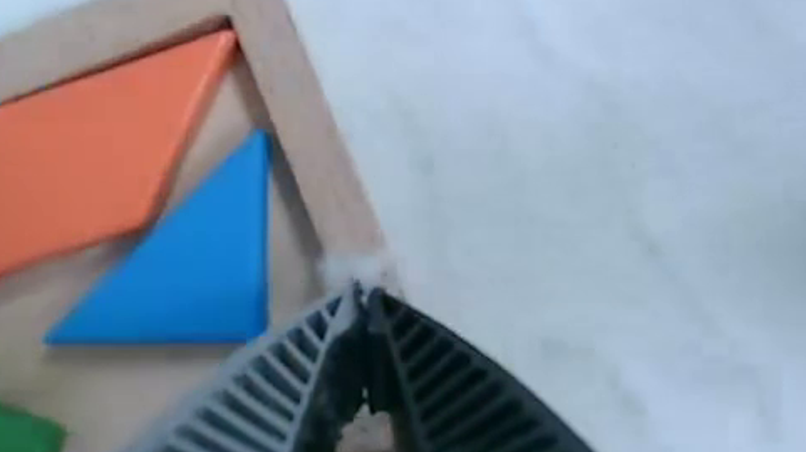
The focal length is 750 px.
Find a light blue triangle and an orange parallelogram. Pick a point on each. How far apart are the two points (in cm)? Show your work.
Light blue triangle: at (198, 260), depth ≈ 14.3 cm
Orange parallelogram: at (57, 168), depth ≈ 14.1 cm
Offset across the image ≈ 3.1 cm
Depth offset = 14.3 − 14.1 = 0.2 cm
Straight-line distance = √(offset across the image² + depth offset²) = √(3.1² + 0.2²) = 3.1 cm
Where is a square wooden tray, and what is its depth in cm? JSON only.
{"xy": [299, 94], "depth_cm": 14.5}
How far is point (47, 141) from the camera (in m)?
0.141
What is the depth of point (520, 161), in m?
0.149
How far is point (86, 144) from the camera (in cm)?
14.1
